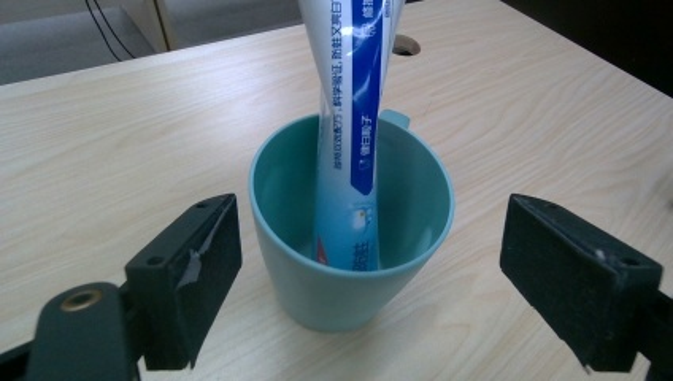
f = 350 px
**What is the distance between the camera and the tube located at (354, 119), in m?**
0.125 meters.

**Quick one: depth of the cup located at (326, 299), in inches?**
5.6 inches.

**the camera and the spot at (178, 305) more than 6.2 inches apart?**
No.

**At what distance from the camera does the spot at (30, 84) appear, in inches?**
11.7 inches.

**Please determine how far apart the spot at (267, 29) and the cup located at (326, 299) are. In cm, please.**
178.2 centimeters.

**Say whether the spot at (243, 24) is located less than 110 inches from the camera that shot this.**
Yes.

